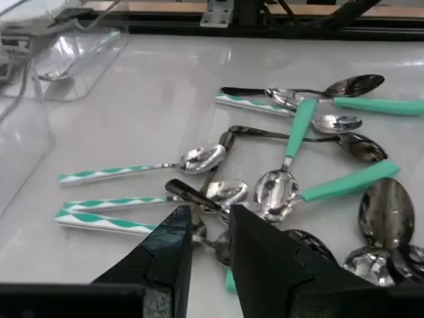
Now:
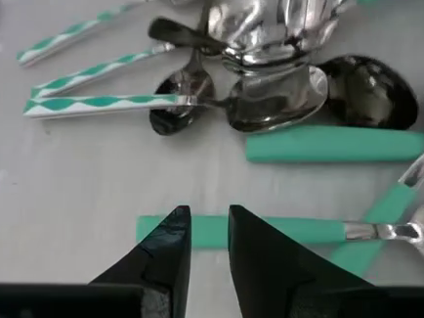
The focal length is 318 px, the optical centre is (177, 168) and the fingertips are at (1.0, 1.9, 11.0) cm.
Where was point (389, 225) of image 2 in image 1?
out of view
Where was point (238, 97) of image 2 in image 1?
[225, 241]
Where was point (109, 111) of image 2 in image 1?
[128, 232]
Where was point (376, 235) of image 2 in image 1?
out of view
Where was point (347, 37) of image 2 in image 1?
[297, 222]
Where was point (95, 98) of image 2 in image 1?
[118, 220]
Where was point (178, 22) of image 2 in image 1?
[188, 185]
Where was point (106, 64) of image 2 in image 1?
[130, 199]
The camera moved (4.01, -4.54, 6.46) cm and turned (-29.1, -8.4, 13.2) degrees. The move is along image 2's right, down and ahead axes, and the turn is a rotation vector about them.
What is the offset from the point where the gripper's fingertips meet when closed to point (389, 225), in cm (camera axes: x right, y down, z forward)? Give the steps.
Same point in image 1: out of view, so can't triangulate
Depth by eye ≈ 15.1 cm
Right of the camera ≈ 10.2 cm
Down from the camera ≈ 2.8 cm
Offset = (right, down, depth) - fingertips = (10.2, 2.8, 15.1) - (1.0, 1.9, 11.0) = (9.2, 0.9, 4.1) cm
Between the fingers? no
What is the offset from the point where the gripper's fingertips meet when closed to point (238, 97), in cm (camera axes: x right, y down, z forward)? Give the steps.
Same point in image 1: (225, 241)
Lens distortion: small
Corrected for the turn = (225, 241) rotated by (29.1, 8.4, -13.2) degrees = (273, 57)
Shift in y = 57 - 97 = -40 px
Pixels from centre = 57 - 168 = -111 px
Depth = (focal length · move down - pixels from centre · move ahead) / shift = (318 · (-4.54) - (-111) · 6.46) / (-40) = (-1443.72 - (-717.06)) / (-40) = -726.66 / (-40) = 18.2 cm
Right of the camera = (x - centre x) · depth / focal length = (238 - 177) · 18.2 / 318 = 3.5 cm
Down from the camera = (y - centre y) · depth / focal length = (97 - 168) · 18.2 / 318 = -4.1 cm
Offset = (right, down, depth) - fingertips = (3.5, -4.1, 18.2) - (1.0, 1.9, 11.0) = (2.5, -6.0, 7.2) cm
Between the fingers? no
